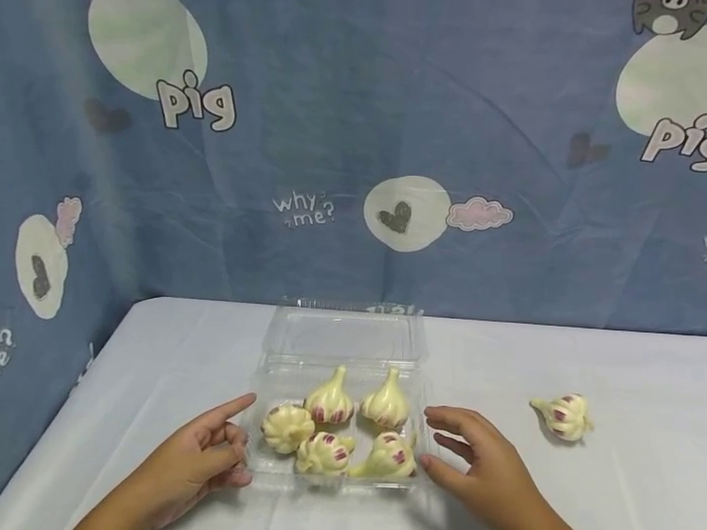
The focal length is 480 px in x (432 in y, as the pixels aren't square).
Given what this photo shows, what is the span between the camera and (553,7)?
0.512 m

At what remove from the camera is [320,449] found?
0.516 m

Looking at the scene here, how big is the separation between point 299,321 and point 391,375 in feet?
0.717

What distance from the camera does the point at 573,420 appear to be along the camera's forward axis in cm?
57.4

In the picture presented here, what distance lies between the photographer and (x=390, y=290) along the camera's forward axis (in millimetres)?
763

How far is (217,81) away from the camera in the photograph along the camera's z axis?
0.589 metres

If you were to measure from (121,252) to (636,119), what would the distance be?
738 mm

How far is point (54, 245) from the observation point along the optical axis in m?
0.585

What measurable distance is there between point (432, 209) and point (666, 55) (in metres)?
0.324

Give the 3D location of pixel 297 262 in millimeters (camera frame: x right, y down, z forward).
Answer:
(-85, -4, 740)

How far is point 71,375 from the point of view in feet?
2.076

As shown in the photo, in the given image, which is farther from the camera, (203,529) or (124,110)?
(124,110)

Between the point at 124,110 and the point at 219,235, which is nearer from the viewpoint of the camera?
the point at 124,110

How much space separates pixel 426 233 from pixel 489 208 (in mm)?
96

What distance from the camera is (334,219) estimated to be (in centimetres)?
69.6

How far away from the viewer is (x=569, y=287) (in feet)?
2.415

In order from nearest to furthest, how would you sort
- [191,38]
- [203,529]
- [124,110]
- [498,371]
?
[203,529] < [191,38] < [124,110] < [498,371]

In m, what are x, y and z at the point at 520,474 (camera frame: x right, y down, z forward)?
(0.158, 0.220, 0.442)

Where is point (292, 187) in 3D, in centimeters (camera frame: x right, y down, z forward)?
(-8.4, -11.8, 67.0)

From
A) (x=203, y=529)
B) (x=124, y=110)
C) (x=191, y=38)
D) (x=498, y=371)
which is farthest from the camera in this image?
(x=498, y=371)

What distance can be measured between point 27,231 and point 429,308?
1.790ft

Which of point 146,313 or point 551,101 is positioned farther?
point 146,313

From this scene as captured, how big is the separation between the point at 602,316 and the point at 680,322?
13.7 cm
